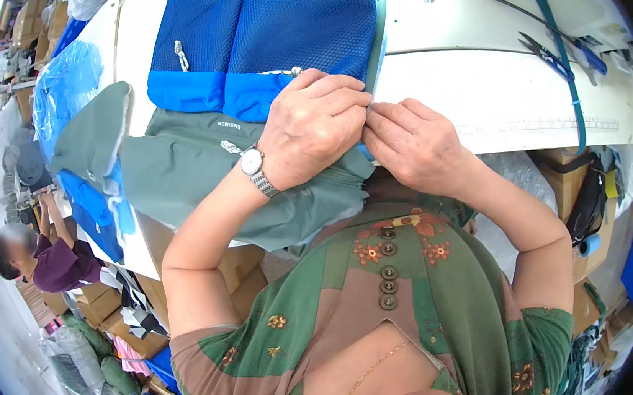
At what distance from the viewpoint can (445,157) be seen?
0.611 feet

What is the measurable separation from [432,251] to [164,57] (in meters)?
0.394

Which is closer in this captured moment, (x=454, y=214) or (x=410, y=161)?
(x=410, y=161)

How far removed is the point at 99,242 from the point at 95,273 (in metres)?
0.629

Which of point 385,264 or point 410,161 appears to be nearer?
point 410,161

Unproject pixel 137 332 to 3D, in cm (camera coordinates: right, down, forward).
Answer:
(-73.0, 57.3, 64.5)

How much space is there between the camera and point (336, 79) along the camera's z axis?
178 mm

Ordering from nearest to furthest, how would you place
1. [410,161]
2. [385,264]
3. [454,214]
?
[410,161], [385,264], [454,214]

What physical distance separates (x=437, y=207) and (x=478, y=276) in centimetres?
21.2

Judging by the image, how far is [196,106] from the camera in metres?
0.244

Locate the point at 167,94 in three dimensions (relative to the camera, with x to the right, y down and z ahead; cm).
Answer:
(-19.2, -13.3, 24.0)

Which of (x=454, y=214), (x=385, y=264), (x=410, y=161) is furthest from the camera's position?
(x=454, y=214)

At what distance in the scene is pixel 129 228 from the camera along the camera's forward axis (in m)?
0.389

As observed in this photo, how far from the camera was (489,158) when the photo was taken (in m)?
0.486

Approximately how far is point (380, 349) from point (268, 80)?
0.268m

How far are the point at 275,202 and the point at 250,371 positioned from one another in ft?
0.685

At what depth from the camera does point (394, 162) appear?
7.79 inches

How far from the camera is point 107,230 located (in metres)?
0.382

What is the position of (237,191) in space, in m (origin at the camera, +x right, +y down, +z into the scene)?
(-0.073, -0.005, 0.212)

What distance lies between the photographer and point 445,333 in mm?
150

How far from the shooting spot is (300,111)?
0.166m

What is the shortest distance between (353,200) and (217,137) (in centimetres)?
18.5
